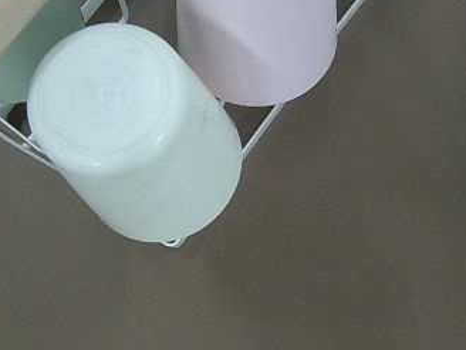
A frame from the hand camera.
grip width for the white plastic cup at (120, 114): 5.8 centimeters
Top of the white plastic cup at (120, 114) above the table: 16.1 centimeters
